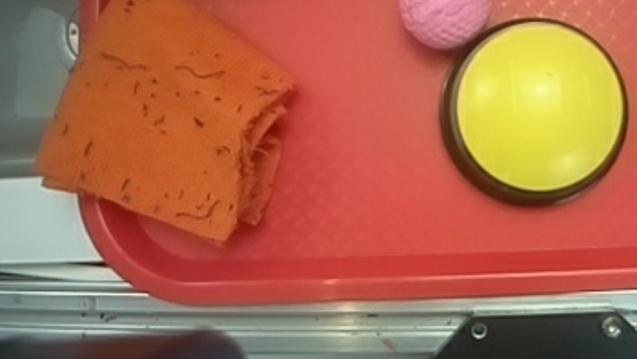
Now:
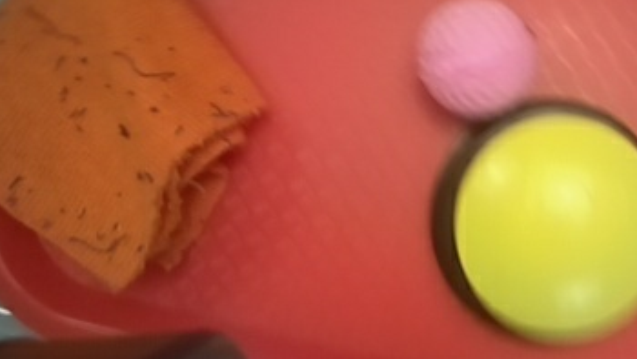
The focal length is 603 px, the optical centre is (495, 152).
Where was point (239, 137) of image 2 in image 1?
[282, 110]
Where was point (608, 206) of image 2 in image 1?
[570, 86]
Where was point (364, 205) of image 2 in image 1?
[390, 140]
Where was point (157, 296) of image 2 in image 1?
[250, 250]
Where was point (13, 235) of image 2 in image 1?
[127, 231]
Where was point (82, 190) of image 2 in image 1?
[177, 177]
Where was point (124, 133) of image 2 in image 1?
[199, 124]
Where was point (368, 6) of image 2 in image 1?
out of view
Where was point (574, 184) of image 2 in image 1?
[540, 76]
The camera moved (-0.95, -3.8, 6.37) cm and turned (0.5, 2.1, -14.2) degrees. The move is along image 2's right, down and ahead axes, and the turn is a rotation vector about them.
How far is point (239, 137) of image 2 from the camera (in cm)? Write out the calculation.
Match in image 1: (282, 110)
Lens distortion: small
With the camera's turn undone = (282, 110) rotated by (-0.5, -2.1, 14.2) degrees = (274, 60)
Parallax in y = 60 - 137 = -77 px
Pixels from centre = 60 - 152 = -92 px
Depth = (focal length * move down - pixels from centre * move ahead) / parallax = (603 * (-3.8) - (-92) * 6.37) / (-77) = (-2291.4 - (-586.04)) / (-77) = -1705.36 / (-77) = 22.1 cm
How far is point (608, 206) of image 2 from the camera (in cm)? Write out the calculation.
Match in image 1: (570, 86)
Lens distortion: small
With the camera's turn undone = (570, 86) rotated by (-0.5, -2.1, 14.2) degrees = (561, 109)
Parallax in y = 109 - 206 = -97 px
Pixels from centre = 109 - 152 = -43 px
Depth = (focal length * move down - pixels from centre * move ahead) / parallax = (603 * (-3.8) - (-43) * 6.37) / (-97) = (-2291.4 - (-273.91)) / (-97) = -2017.49 / (-97) = 20.8 cm
